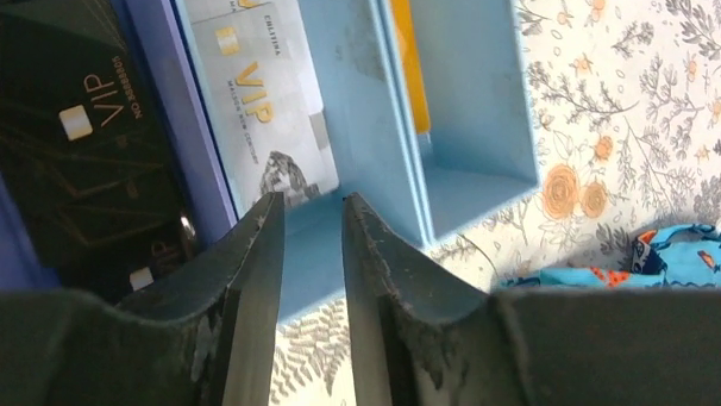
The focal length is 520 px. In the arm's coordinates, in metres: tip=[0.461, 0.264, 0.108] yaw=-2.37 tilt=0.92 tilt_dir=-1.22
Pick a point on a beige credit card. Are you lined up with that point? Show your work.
Beige credit card: pixel (276, 158)
Spot straight below the gripper: (223, 173)
Error right in the picture ≈ 0.026 m
Error up in the picture ≈ 0.005 m
Picture right, in the arm's axes = (cos(yaw), sin(yaw)) = (cos(-2.37), sin(-2.37)) = (-0.717, -0.697)
Picture up, in the arm's axes = (-sin(yaw), cos(yaw)) = (0.697, -0.717)
Move = error right · picture right + error up · picture up = 0.026 · (-0.717, -0.697) + 0.005 · (0.697, -0.717) = (-0.015, -0.022) m
Target = tip + move = (0.461, 0.264) + (-0.015, -0.022) = (0.446, 0.242) m
Length of the move = √((-0.015)² + (-0.022)²) = 0.027 m
Lined up (within 0.02 m)? 0.027 ≥ 0.02, so no
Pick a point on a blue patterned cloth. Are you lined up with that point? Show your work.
Blue patterned cloth: pixel (685, 256)
Spot straight below the gripper: (223, 173)
Error right in the picture ≈ 0.385 m
Error up in the picture ≈ -0.094 m
Picture right, in the arm's axes = (cos(yaw), sin(yaw)) = (cos(-2.37), sin(-2.37)) = (-0.717, -0.697)
Picture up, in the arm's axes = (-sin(yaw), cos(yaw)) = (0.697, -0.717)
Move = error right · picture right + error up · picture up = 0.385 · (-0.717, -0.697) + (-0.094) · (0.697, -0.717) = (-0.342, -0.201) m
Target = tip + move = (0.461, 0.264) + (-0.342, -0.201) = (0.119, 0.063) m
Length of the move = √((-0.342)² + (-0.201)²) = 0.397 m
Lined up (within 0.02 m)? 0.397 ≥ 0.02, so no
